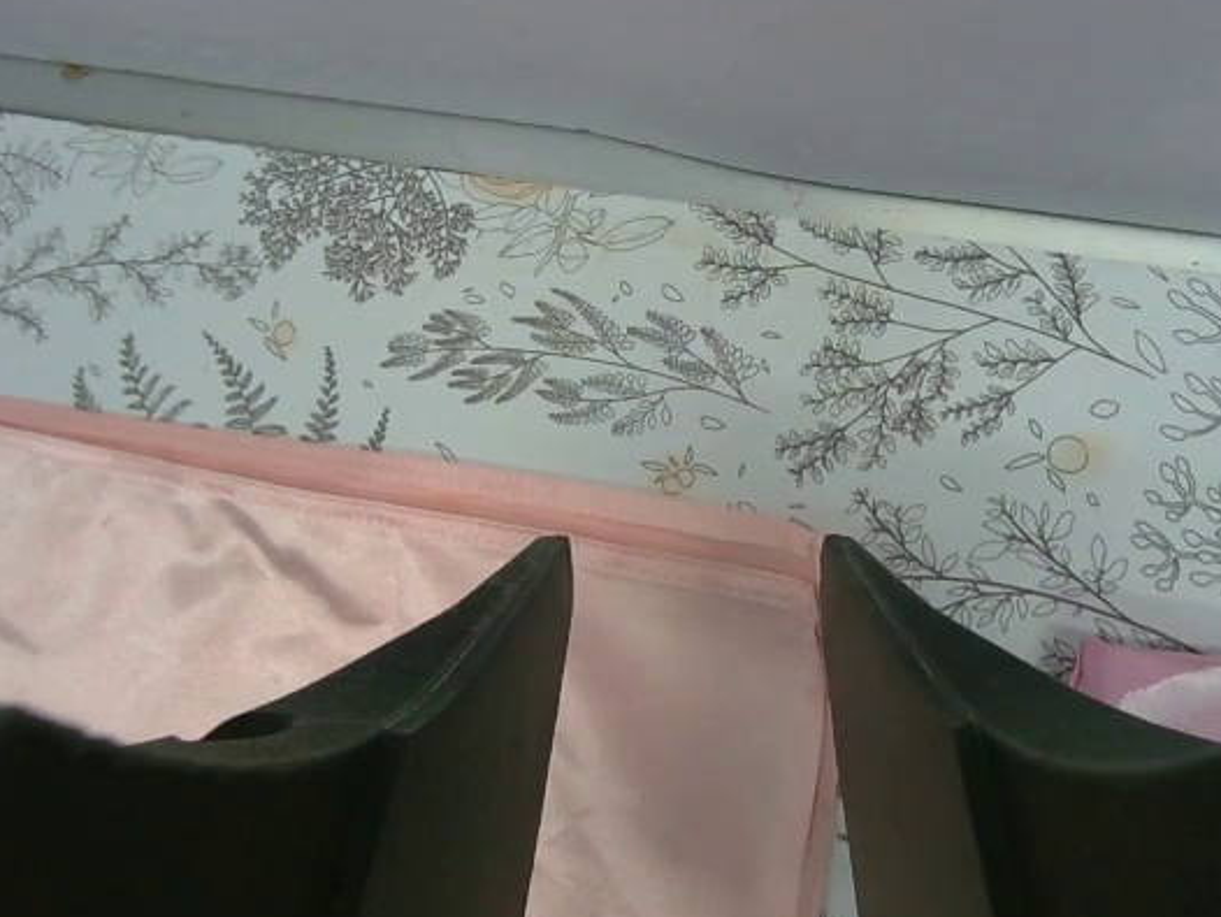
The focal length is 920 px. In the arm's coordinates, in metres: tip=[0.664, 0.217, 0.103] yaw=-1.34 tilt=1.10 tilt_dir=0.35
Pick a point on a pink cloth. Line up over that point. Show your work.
Pink cloth: pixel (161, 576)
Going straight down, the gripper lands at: (769, 586)
Gap right in the picture ~ -0.178 m
Gap up in the picture ~ 0.004 m
Picture right, in the arm's axes = (cos(yaw), sin(yaw)) = (cos(-1.34), sin(-1.34)) = (0.229, -0.973)
Picture up, in the arm's axes = (-sin(yaw), cos(yaw)) = (0.973, 0.229)
Move = gap right * picture right + gap up * picture up = -0.178 * (0.229, -0.973) + 0.004 * (0.973, 0.229) = (-0.037, 0.174) m
Target = tip + move = (0.664, 0.217) + (-0.037, 0.174) = (0.627, 0.391) m
Distance to move = sqrt((-0.037)**2 + 0.174**2) = 0.178 m
Lined up already (within 0.02 m)? 0.178 >= 0.02, so no
